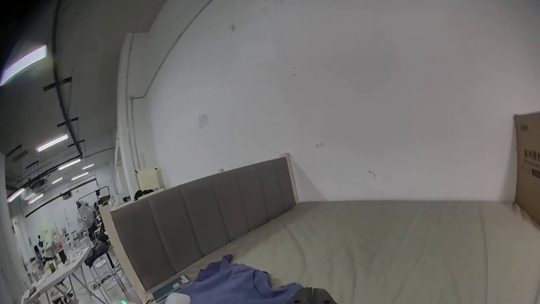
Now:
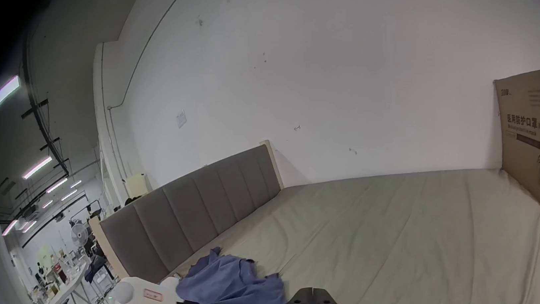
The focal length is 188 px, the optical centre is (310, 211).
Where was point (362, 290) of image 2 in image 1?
out of view
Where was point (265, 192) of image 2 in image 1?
[280, 204]
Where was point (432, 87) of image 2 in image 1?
[455, 117]
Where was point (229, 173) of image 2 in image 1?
[248, 181]
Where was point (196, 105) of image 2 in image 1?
[219, 108]
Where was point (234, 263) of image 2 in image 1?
[247, 273]
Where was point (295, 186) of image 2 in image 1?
[311, 202]
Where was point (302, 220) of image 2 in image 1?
[319, 237]
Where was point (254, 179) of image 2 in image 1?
[272, 190]
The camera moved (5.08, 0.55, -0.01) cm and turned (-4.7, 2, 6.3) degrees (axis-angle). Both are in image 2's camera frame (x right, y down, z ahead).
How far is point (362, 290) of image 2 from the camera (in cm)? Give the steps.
Same point in image 1: out of view, so can't triangulate
Depth ≈ 38.0 cm
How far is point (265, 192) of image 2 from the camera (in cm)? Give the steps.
Same point in image 1: (280, 204)
Lens distortion: small
Corrected for the turn = (280, 204) rotated by (4.7, -2, -6.3) degrees = (272, 192)
Shift in x = 272 - 265 = 7 px, too small to triangulate
Depth ≈ 123.8 cm
